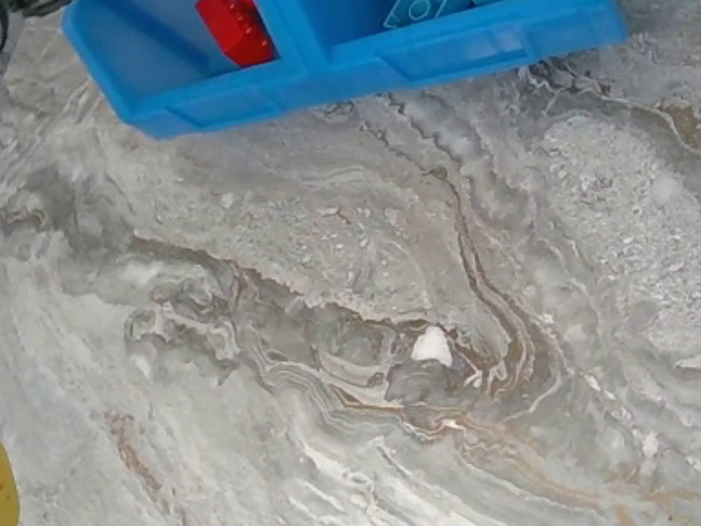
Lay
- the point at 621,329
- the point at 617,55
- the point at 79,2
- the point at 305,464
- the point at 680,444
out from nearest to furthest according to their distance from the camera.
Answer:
1. the point at 680,444
2. the point at 621,329
3. the point at 617,55
4. the point at 305,464
5. the point at 79,2

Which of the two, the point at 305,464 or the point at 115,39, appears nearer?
the point at 305,464

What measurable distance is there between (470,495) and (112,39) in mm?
334

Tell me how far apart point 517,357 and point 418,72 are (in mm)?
148

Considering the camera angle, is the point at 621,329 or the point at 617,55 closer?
the point at 621,329

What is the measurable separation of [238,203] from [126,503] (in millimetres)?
187

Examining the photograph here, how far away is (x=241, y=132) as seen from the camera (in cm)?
46.8

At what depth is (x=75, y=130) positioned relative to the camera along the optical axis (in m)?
0.583

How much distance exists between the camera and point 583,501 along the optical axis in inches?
11.43

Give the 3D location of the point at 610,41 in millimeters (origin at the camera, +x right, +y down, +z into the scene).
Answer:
(117, -99, 310)

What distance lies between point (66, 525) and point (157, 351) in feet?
0.385

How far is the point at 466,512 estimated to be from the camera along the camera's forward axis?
0.315 meters

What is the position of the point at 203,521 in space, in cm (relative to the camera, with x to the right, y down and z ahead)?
(-7.8, 13.6, 39.2)

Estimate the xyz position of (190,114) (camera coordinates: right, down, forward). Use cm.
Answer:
(-9.9, -9.3, 43.6)

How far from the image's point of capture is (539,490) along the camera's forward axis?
0.988 ft

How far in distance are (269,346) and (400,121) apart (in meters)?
0.145

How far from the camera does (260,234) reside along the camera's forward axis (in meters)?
0.430

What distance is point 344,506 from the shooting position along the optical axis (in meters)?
0.349

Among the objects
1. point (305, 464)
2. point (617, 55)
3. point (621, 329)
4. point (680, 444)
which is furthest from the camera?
point (305, 464)

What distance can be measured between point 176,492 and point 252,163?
0.199m

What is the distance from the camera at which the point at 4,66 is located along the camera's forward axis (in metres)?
0.728

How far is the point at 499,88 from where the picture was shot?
0.366 m
